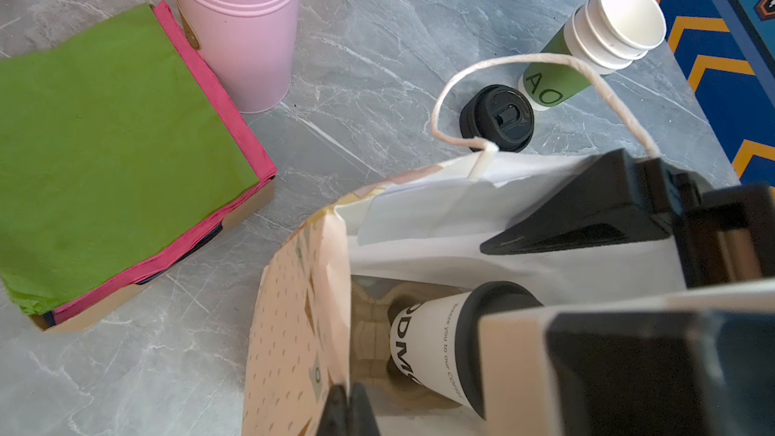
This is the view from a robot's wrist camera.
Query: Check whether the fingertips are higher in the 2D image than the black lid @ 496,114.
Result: No
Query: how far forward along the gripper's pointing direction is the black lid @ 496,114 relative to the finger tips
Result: 363 mm
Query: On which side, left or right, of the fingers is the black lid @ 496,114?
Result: Right
